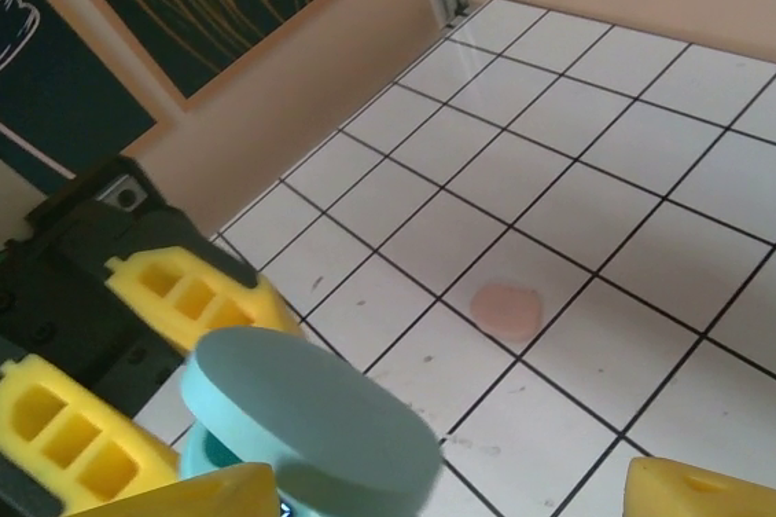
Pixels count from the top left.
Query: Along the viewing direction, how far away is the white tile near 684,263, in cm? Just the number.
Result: 44.6
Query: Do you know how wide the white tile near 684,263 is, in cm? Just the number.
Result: 9.1
